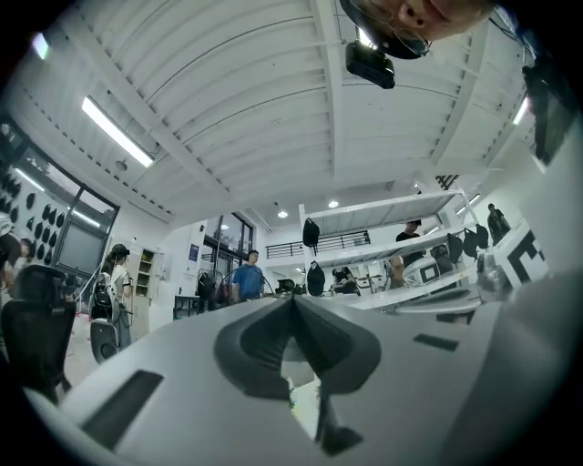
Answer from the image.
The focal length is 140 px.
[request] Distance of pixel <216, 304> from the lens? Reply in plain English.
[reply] The camera is 3.55 m from pixel <216, 304>.
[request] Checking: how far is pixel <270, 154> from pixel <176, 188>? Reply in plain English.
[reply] Around 1.91 m, point to point.
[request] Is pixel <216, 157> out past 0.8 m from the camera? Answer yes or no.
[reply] yes
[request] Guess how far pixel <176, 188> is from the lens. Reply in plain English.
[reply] About 2.07 m from the camera.
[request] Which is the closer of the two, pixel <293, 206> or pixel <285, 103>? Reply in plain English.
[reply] Pixel <285, 103>.
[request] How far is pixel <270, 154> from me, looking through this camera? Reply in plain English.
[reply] Approximately 1.74 m.
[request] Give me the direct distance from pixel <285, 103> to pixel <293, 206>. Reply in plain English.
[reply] Roughly 5.53 m.
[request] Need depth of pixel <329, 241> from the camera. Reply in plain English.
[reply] 7.31 m from the camera.
